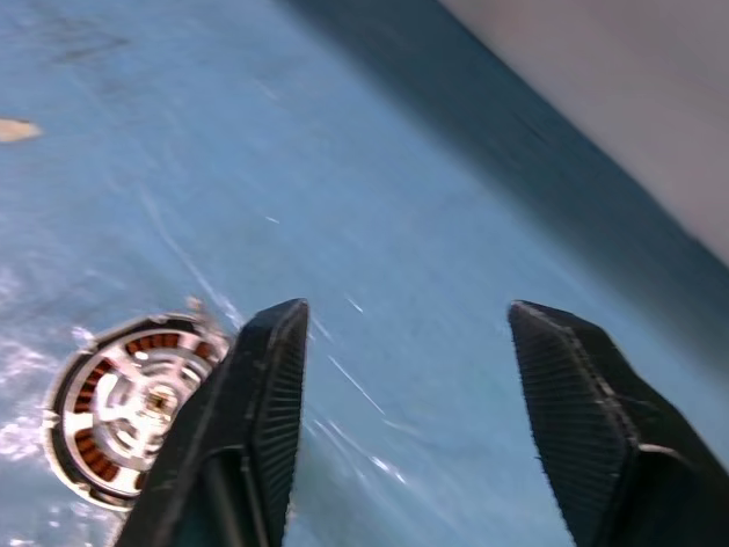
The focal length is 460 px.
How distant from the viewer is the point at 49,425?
0.212 m

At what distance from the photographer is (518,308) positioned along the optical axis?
0.335ft

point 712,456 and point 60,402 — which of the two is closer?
point 712,456

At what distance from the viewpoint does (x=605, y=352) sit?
7.6 centimetres

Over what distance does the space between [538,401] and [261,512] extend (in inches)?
2.15

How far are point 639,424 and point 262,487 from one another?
0.053m

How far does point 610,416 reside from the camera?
0.213 ft

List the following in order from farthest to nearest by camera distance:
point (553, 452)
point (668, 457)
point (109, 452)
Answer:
point (109, 452)
point (553, 452)
point (668, 457)

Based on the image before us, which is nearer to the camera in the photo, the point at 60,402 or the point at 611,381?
the point at 611,381

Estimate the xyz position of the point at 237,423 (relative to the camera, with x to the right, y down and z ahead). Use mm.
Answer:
(-18, 21, 63)

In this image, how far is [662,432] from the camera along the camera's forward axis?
6.2 centimetres

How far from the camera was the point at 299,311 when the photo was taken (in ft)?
0.308

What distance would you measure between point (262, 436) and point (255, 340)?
0.018 meters

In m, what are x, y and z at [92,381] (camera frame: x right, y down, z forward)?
(-0.136, 0.054, 0.225)

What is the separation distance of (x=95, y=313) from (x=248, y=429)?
9.61 inches

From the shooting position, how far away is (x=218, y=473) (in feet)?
0.198

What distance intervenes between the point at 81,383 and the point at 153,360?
34 mm

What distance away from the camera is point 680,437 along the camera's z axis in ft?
0.203

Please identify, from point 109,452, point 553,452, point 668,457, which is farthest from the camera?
point 109,452

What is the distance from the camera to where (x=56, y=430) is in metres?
0.212

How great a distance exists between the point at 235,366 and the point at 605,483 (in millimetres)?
58

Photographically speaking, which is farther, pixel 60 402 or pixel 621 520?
pixel 60 402

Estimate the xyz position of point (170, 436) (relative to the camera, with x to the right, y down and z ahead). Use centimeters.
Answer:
(-2.8, 2.3, 6.4)
